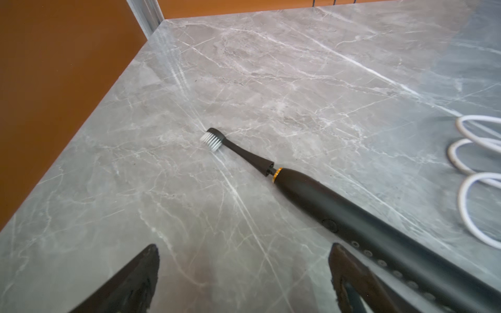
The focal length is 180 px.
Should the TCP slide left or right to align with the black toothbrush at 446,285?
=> Right
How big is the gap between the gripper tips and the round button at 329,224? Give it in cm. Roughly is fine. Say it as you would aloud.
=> Six centimetres
